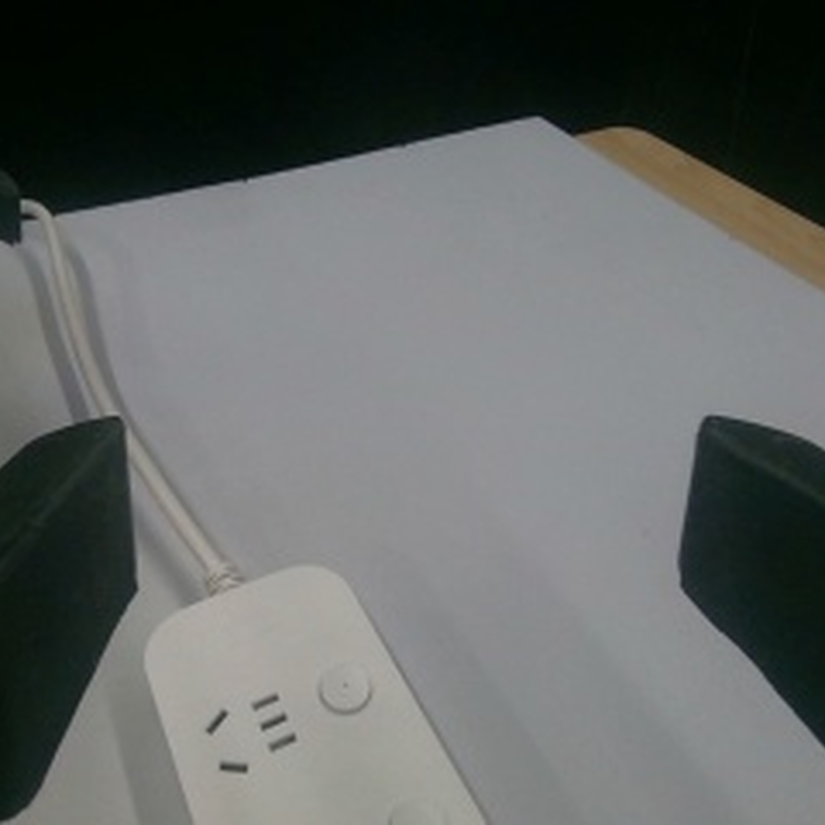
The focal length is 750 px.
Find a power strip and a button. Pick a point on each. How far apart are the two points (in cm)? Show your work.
Power strip: at (300, 737), depth: about 20.5 cm
Button: at (348, 678), depth: about 21.6 cm
Difference across the image: about 1.8 cm
Depth difference = 21.6 - 20.5 = 1.1 cm
Distance = sqrt(difference across the image^2 + depth difference^2) = sqrt(1.8^2 + 1.1^2) = 2.1 cm
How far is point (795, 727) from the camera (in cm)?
23.9
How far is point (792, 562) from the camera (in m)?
0.078
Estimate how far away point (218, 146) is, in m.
0.644
